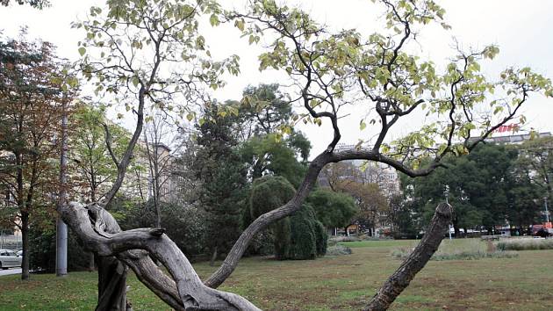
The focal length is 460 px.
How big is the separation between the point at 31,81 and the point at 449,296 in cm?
1431

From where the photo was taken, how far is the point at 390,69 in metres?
4.36

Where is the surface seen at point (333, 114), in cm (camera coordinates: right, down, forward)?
(47, -34, 389)

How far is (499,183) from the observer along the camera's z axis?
5225cm

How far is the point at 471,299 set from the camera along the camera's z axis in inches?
399

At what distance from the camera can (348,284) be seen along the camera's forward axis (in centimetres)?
1351

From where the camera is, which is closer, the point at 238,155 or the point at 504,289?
the point at 504,289

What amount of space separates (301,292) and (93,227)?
940 centimetres

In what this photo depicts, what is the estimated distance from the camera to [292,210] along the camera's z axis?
338cm

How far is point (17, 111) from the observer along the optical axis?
49.6 ft

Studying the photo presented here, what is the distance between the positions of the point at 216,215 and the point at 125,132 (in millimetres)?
6698

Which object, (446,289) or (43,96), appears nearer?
(446,289)

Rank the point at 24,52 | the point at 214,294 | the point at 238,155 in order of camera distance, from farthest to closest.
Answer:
the point at 238,155
the point at 24,52
the point at 214,294

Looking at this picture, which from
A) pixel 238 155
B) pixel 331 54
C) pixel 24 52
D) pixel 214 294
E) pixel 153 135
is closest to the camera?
pixel 214 294

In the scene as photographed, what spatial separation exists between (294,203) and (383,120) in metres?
1.15

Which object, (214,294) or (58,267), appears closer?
(214,294)

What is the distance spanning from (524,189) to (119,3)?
53.9 meters

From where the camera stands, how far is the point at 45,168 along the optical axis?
50.9ft

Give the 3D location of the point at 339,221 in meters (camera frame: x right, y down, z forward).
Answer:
(5.05, 5.33, 37.31)

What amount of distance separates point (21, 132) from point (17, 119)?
724 millimetres

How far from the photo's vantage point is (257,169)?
34.2 meters

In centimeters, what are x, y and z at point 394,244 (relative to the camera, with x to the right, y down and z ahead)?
(1085, 819, 4262)

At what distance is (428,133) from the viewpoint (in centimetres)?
490
